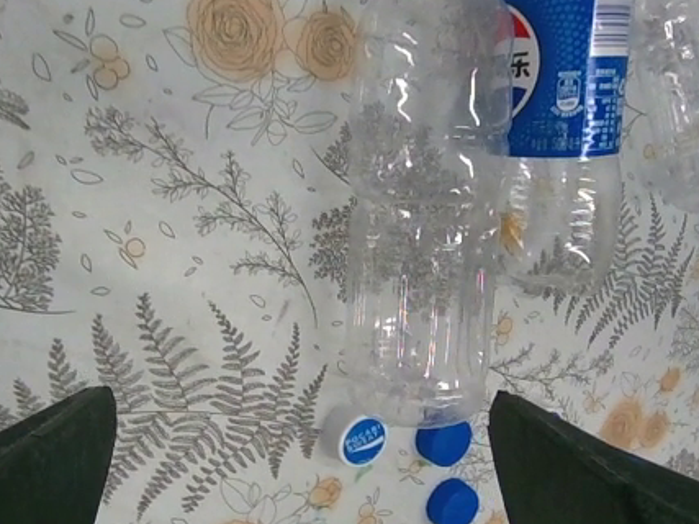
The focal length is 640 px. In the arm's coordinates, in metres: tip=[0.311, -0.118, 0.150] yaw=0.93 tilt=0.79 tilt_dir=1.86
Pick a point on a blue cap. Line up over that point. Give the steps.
Blue cap: at (454, 503)
Going straight down, the gripper lands at: (137, 297)
Error right in the image ≈ 0.169 m
Error up in the image ≈ -0.136 m
Image right, in the arm's axes = (cos(yaw), sin(yaw)) = (cos(0.93), sin(0.93)) = (0.598, 0.802)
Image up, in the arm's axes = (-sin(yaw), cos(yaw)) = (-0.802, 0.598)
Move = error right × image right + error up × image up = 0.169 × (0.598, 0.802) + (-0.136) × (-0.802, 0.598) = (0.210, 0.054) m
Goal = tip + move = (0.311, -0.118) + (0.210, 0.054) = (0.521, -0.064) m
Distance to move = √(0.210² + 0.054²) = 0.217 m
Lined up before moving (within 0.02 m)? 0.217 ≥ 0.02, so no
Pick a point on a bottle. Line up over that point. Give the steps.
Bottle: at (570, 2)
Going straight down, the gripper lands at: (137, 297)
Error right in the image ≈ 0.162 m
Error up in the image ≈ 0.116 m
Image right, in the arm's axes = (cos(yaw), sin(yaw)) = (cos(0.93), sin(0.93)) = (0.598, 0.802)
Image up, in the arm's axes = (-sin(yaw), cos(yaw)) = (-0.802, 0.598)
Move = error right × image right + error up × image up = 0.162 × (0.598, 0.802) + 0.116 × (-0.802, 0.598) = (0.004, 0.199) m
Goal = tip + move = (0.311, -0.118) + (0.004, 0.199) = (0.315, 0.081) m
Distance to move = √(0.004² + 0.199²) = 0.199 m
Lined up before moving (within 0.02 m)? 0.199 ≥ 0.02, so no
